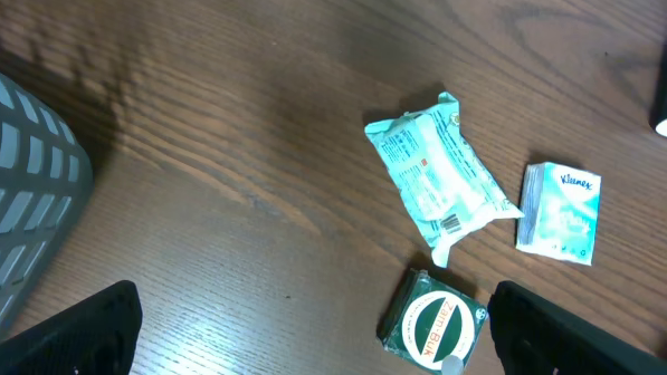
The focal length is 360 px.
Query: If this photo were mirrored left-to-right, would the printed barcode seen at (449, 223) then appear to the right of the Kleenex pack seen at (561, 189)?
A) no
B) yes
Result: B)
Query: If image x increased to the left instead, would the x of the pale green wipes packet seen at (455, 200) minus the x of the Kleenex pack seen at (561, 189) be positive or negative?
A) positive
B) negative
Result: A)
Query: Which side of the gripper, right or left, faces toward the printed barcode seen at (449, 223) in the camera image?
A) left
B) right
Result: B)
Query: If this photo were printed across a two-page spread, which page would the grey basket seen at (22, 181) be on, right or left?
A) right
B) left
Result: B)
